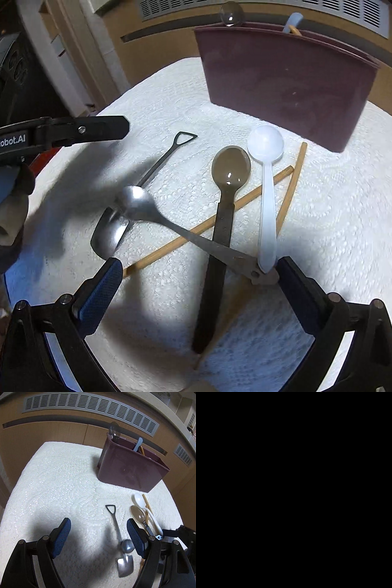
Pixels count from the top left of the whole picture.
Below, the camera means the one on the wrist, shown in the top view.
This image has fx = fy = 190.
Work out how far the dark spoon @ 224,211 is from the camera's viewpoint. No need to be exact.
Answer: Around 5 inches
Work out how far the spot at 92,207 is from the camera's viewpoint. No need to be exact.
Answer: Around 7 inches
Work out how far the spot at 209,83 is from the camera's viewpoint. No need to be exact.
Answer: Around 8 inches
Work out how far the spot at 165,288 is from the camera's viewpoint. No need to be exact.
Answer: Around 5 inches
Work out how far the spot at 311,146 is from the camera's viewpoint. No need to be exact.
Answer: Around 6 inches
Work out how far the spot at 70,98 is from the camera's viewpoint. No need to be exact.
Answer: Around 55 inches
